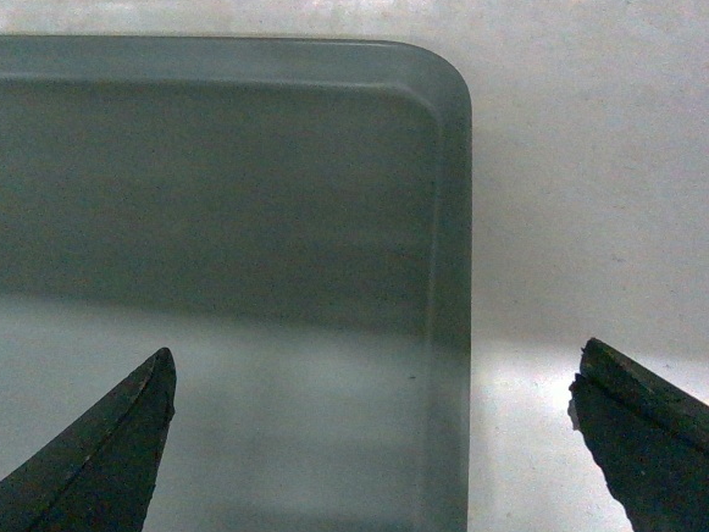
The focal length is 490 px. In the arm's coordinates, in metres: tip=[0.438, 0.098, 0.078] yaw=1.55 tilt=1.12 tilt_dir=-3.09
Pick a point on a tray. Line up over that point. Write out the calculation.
Tray: pixel (198, 228)
Where the gripper would land: (378, 403)
Error right in the picture ≈ -0.060 m
Error up in the picture ≈ 0.061 m
Picture right, in the arm's axes = (cos(yaw), sin(yaw)) = (cos(1.55), sin(1.55)) = (0.021, 1.000)
Picture up, in the arm's axes = (-sin(yaw), cos(yaw)) = (-1.000, 0.021)
Move = error right × picture right + error up × picture up = -0.060 × (0.021, 1.000) + 0.061 × (-1.000, 0.021) = (-0.062, -0.059) m
Target = tip + move = (0.438, 0.098) + (-0.062, -0.059) = (0.376, 0.039) m
Length of the move = √((-0.062)² + (-0.059)²) = 0.086 m
Lined up already (within 0.02 m)? 0.086 ≥ 0.02, so no
